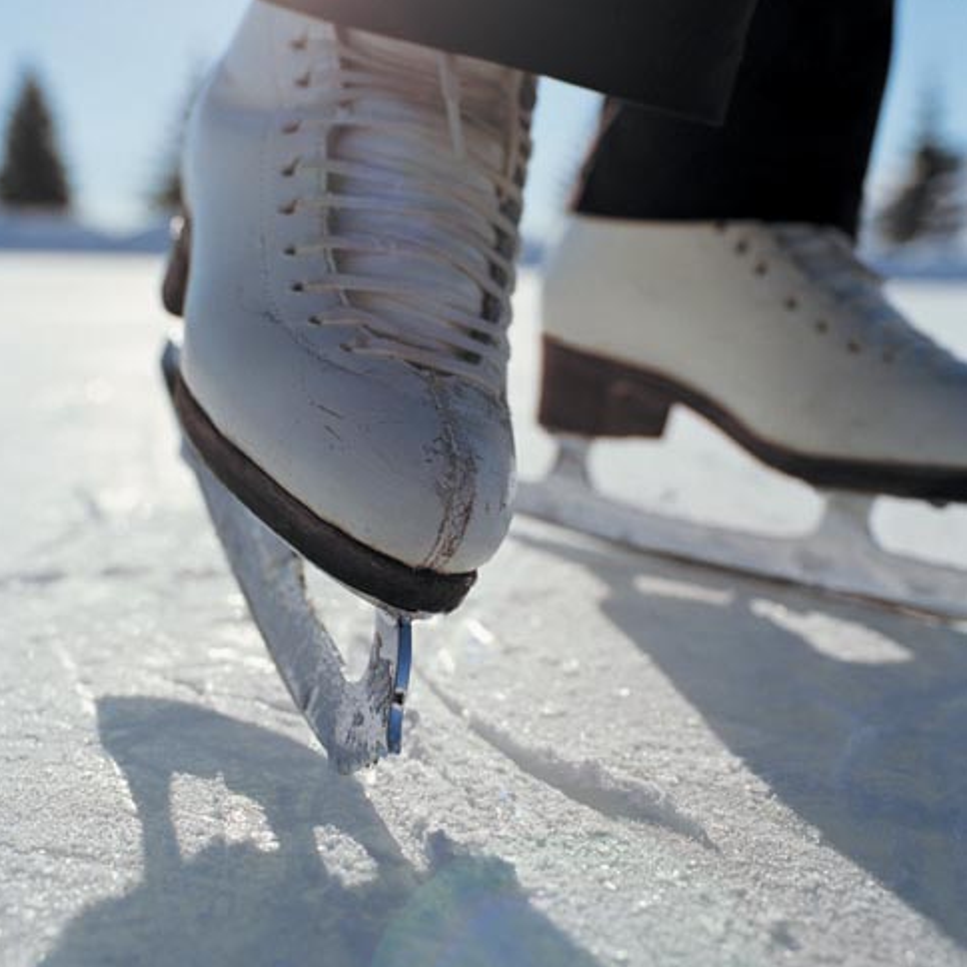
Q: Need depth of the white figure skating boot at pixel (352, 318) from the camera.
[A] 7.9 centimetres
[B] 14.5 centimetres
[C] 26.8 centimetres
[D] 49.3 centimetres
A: D
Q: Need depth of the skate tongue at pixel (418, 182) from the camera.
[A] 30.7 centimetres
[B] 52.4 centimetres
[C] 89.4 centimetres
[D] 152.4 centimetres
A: B
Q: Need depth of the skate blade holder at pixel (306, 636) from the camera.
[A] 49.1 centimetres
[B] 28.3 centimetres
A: A
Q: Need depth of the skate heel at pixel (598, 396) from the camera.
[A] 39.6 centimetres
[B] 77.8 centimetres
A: B
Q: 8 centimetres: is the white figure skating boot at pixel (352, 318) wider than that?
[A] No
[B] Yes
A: B
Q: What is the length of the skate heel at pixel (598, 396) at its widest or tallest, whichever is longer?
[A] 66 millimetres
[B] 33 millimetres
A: A
